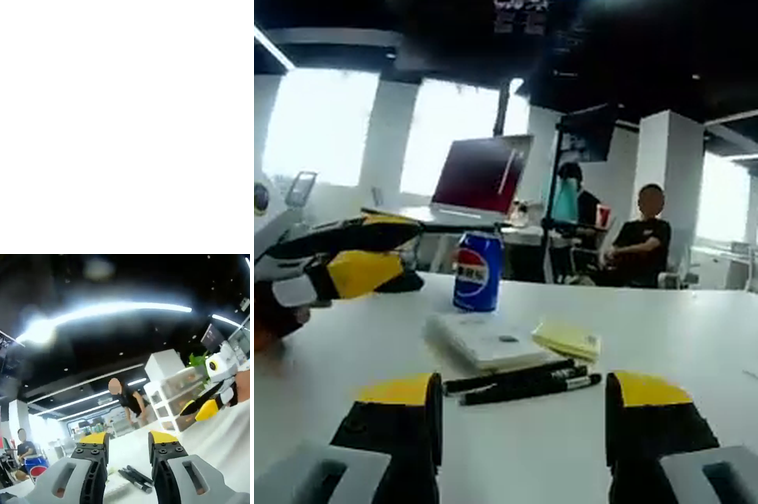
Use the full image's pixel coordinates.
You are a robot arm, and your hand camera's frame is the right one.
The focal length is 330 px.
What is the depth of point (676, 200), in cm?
399.3
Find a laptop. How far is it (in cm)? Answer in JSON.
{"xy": [479, 176], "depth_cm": 90.7}
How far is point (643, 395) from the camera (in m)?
0.083
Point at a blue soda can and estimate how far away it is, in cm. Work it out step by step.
Position in the image: (478, 273)
Edge pixels: (457, 268), (502, 274)
Size in the image = √((502 − 457)² + (274 − 268)²) = 45 px
Physical size ≈ 6.3 cm
Distance = focal length × physical size ÷ size in the image = 330 × 6.3 ÷ 45 = 46.2 cm
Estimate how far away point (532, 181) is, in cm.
432.2
